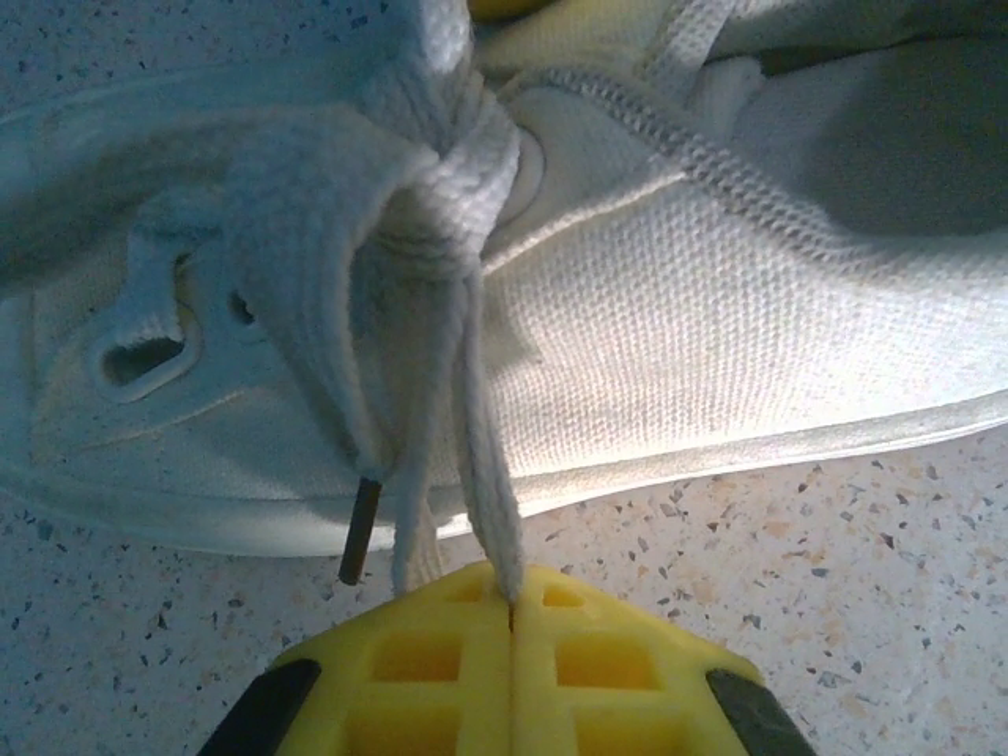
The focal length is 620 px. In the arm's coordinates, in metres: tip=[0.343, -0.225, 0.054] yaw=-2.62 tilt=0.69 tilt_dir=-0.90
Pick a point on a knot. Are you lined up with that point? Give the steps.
Knot: pixel (457, 158)
Where the gripper would land if lowered vertically: (536, 574)
Gap right in the picture ~ 0.000 m
Gap up in the picture ~ 0.048 m
Picture right, in the arm's axes = (cos(yaw), sin(yaw)) = (cos(-2.62), sin(-2.62)) = (-0.867, -0.498)
Picture up, in the arm's axes = (-sin(yaw), cos(yaw)) = (0.498, -0.867)
Move = gap right * picture right + gap up * picture up = 0.000 * (-0.867, -0.498) + 0.048 * (0.498, -0.867) = (0.024, -0.042) m
New position = tip + move = (0.343, -0.225) + (0.024, -0.042) = (0.367, -0.267) m
Length of the move = sqrt(0.024**2 + (-0.042)**2) = 0.048 m
Lined up (within 0.02 m)? 0.048 >= 0.02, so no
